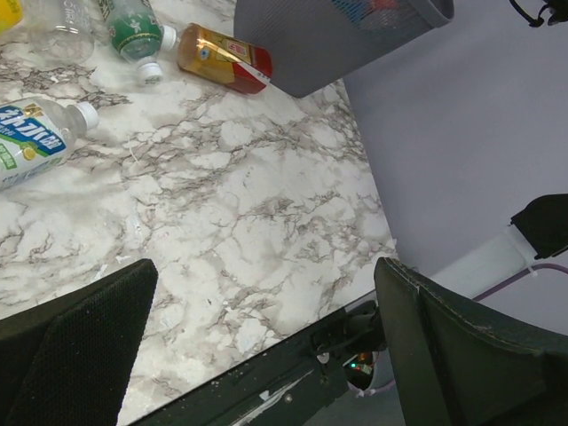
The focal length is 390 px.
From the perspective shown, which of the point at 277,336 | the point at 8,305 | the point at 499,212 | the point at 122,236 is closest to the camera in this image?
the point at 8,305

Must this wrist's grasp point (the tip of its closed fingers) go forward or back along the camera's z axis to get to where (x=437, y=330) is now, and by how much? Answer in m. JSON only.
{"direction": "back", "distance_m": 0.056}

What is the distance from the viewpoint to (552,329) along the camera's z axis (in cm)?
73.6

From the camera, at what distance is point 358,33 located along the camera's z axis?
59.4 cm

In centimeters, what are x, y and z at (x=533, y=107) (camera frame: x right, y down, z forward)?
(46.1, -19.4, 70.7)

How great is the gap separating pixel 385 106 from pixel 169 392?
74.6 cm

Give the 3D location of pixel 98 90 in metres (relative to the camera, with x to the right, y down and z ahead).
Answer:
(-0.232, -0.153, 0.482)

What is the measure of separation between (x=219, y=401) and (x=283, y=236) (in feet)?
0.882

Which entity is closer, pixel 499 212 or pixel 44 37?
pixel 44 37

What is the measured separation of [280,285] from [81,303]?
0.526 m

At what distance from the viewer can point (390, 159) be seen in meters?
0.914

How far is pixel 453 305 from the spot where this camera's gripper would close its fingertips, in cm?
7.4

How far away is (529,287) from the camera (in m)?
0.754

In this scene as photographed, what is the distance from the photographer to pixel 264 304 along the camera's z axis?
57.7 cm

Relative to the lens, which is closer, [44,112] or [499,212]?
[44,112]

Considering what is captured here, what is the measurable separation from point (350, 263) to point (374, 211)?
169mm

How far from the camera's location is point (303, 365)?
1.956ft

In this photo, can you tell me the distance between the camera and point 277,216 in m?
0.645

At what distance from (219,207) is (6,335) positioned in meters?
0.493

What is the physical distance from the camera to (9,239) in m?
0.375

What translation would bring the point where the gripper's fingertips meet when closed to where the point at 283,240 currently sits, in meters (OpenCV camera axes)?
(0.007, 0.026, 0.492)

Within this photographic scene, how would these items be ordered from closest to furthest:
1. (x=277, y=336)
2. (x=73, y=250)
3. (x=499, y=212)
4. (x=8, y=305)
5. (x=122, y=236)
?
(x=8, y=305)
(x=73, y=250)
(x=122, y=236)
(x=277, y=336)
(x=499, y=212)

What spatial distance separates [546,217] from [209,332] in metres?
0.439

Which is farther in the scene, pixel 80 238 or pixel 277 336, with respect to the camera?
pixel 277 336

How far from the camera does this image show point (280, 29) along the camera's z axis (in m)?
0.621

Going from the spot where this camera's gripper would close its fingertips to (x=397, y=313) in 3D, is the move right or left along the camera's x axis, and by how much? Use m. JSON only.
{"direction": "right", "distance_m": 0.044}

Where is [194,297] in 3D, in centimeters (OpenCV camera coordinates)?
(-11.6, 11.1, 49.9)
